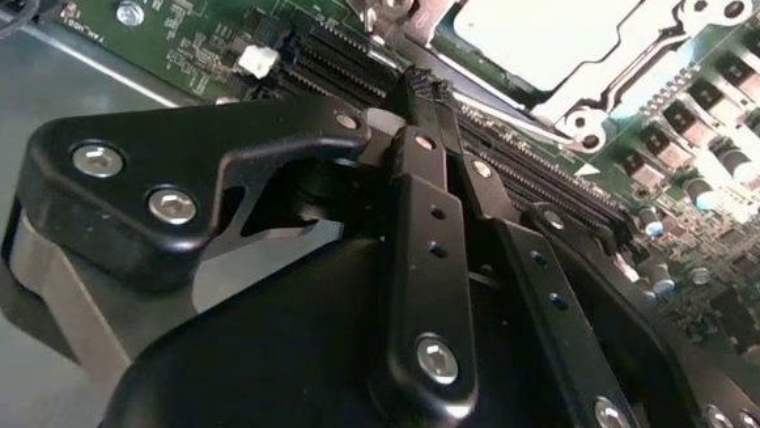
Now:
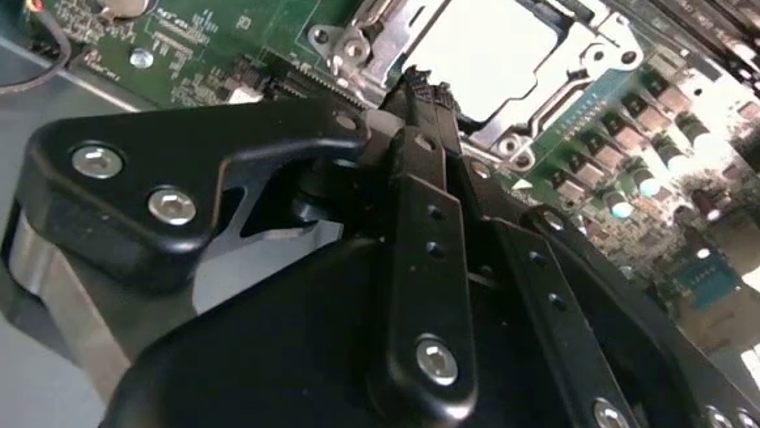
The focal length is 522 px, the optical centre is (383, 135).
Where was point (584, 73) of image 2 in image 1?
[677, 30]
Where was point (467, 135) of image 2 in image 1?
[528, 108]
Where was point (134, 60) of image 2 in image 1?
[121, 16]
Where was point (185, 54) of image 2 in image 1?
[183, 8]
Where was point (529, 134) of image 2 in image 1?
[603, 107]
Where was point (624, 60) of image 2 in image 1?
[727, 13]
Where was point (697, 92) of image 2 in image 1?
out of view
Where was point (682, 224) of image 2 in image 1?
out of view
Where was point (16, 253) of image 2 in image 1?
on the gripper
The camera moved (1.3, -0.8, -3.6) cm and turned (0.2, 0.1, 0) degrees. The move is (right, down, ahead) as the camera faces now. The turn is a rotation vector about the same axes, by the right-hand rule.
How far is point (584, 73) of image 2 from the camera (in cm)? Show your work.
Match in image 1: (677, 30)
Lens distortion: small
With the camera's turn undone = (677, 30) rotated by (-0.2, -0.1, 0) degrees = (676, 32)
Disparity in x = 676 - 584 = 92 px
Pixels from centre = 676 - 383 = 293 px
Depth = (focal length * move right - pixels from centre * move ahead) / disparity = (522 * 1.3 - 293 * (-3.6)) / 92 = (678.6 - (-1054.8)) / 92 = 1733.4 / 92 = 18.8 cm
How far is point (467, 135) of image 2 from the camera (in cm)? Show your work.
Match in image 1: (528, 108)
Lens distortion: small
With the camera's turn undone = (528, 108) rotated by (-0.2, -0.1, 0) degrees = (527, 110)
Disparity in x = 527 - 467 = 60 px
Pixels from centre = 527 - 383 = 144 px
Depth = (focal length * move right - pixels from centre * move ahead) / disparity = (522 * 1.3 - 144 * (-3.6)) / 60 = (678.6 - (-518.4)) / 60 = 1197 / 60 = 19.9 cm
